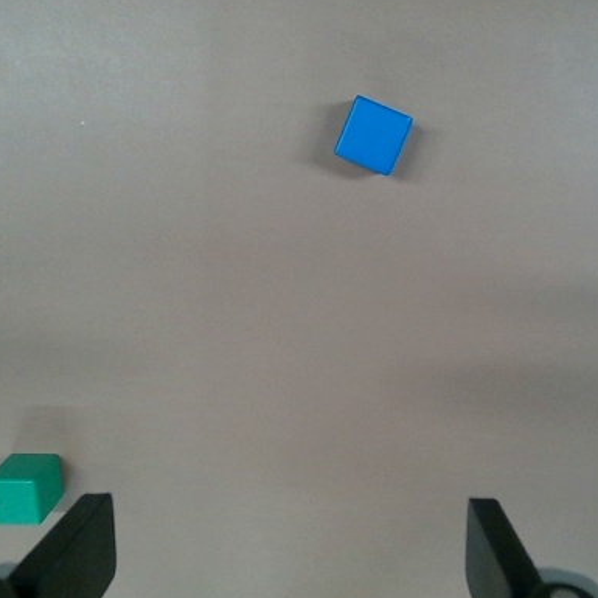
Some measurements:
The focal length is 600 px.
Viewed from the camera, which direction does the blue block at (375, 129) move if it trades places with the green cube at (24, 486): right or left?
Answer:
left
If motion from the blue block at (375, 129)'s position to the green cube at (24, 486)'s position continued one more equal step, would it end up to the left or right of the green cube at (24, 486)?
Answer:
left
If y coordinates were measured upward from the bottom edge of the photo, which of the green cube at (24, 486) or the blue block at (375, 129) would have the smaller y?
Answer:
the green cube
